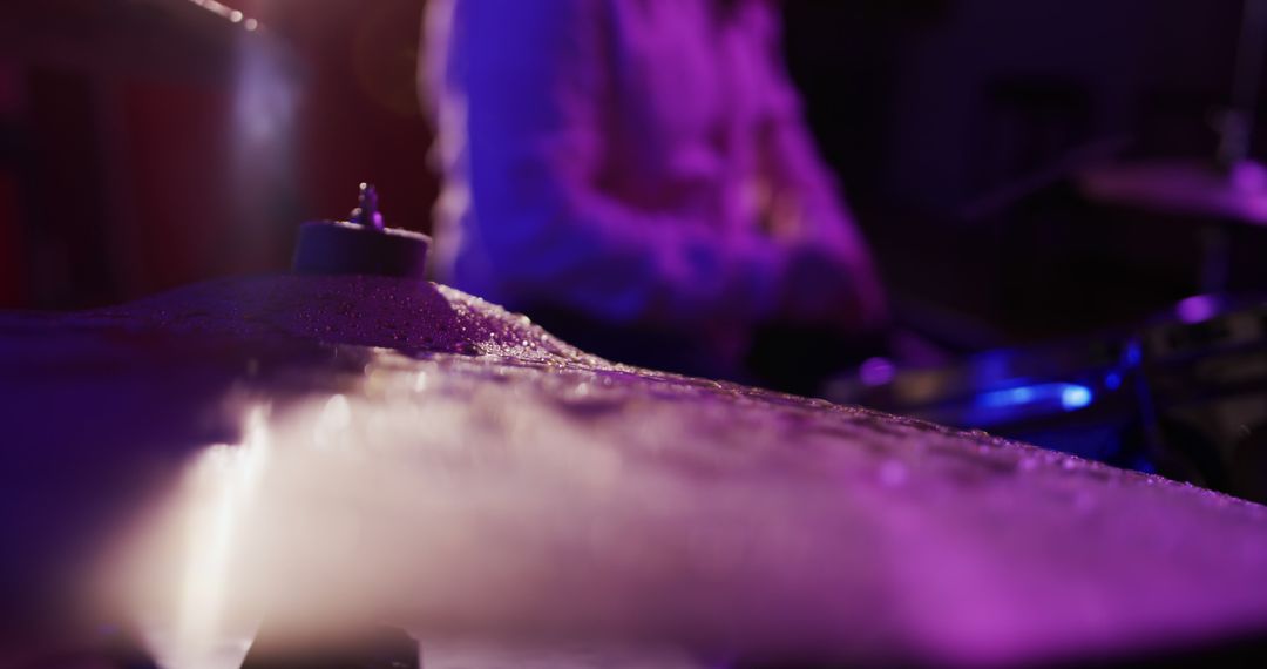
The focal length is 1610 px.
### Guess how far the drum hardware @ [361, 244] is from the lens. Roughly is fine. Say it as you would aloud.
Four hundred sixty-eight millimetres.

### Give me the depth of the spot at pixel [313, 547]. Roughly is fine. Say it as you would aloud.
Three hundred fifty-one millimetres.

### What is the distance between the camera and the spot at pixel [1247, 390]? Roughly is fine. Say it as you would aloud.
Five hundred thirty-six millimetres.

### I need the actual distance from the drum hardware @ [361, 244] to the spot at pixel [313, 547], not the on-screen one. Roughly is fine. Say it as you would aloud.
One hundred thirty-eight millimetres.

